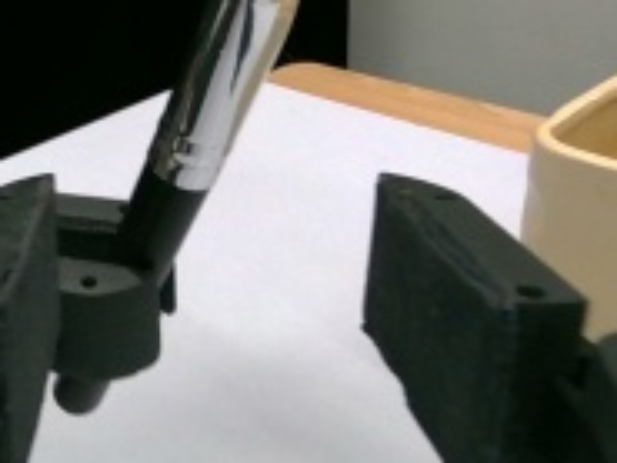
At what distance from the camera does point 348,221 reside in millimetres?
414

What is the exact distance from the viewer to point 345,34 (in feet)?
6.032

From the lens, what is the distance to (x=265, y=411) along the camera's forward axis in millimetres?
297

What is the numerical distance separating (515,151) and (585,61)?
3.828 feet

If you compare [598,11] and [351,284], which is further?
[598,11]

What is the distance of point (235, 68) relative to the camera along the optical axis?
9.8cm

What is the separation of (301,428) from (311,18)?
1.538 m

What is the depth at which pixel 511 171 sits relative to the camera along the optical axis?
17.89 inches

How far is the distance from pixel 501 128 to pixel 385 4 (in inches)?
52.23

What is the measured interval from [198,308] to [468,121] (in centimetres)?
29.4

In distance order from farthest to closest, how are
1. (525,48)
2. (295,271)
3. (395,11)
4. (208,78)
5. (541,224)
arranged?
1. (395,11)
2. (525,48)
3. (295,271)
4. (541,224)
5. (208,78)

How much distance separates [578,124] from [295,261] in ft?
0.528

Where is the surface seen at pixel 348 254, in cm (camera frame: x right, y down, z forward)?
(1.9, 1.2, 38.8)

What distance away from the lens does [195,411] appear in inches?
11.66

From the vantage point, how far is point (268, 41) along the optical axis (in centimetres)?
9.7

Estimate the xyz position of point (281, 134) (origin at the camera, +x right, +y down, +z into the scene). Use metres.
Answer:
(-0.020, -0.068, 0.517)

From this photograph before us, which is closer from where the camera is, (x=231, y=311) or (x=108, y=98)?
(x=231, y=311)

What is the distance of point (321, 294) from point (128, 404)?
0.356ft

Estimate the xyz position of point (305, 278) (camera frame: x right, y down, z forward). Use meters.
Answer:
(-0.003, 0.023, 0.372)

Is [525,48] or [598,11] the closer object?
[598,11]

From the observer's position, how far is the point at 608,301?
248mm

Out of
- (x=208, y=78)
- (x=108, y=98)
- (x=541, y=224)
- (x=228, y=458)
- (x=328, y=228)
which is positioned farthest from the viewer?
(x=108, y=98)

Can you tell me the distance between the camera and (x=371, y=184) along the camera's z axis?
0.450 meters
